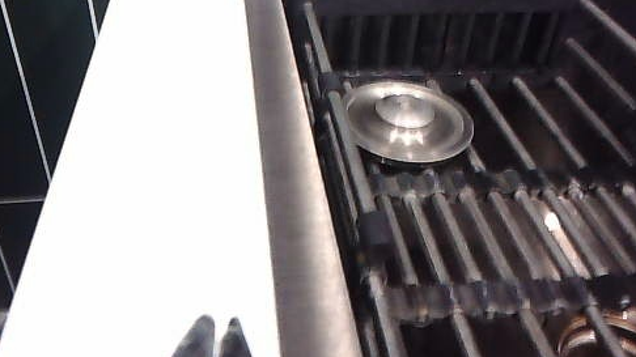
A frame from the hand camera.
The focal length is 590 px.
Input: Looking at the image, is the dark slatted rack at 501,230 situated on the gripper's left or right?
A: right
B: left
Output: A
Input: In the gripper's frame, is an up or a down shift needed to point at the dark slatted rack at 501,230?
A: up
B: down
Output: B
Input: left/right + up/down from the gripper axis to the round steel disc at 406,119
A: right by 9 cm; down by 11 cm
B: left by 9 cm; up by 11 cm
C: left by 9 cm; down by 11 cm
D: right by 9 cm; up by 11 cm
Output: A
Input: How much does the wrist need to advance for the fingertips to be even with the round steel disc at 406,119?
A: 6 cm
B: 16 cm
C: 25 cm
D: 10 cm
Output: C
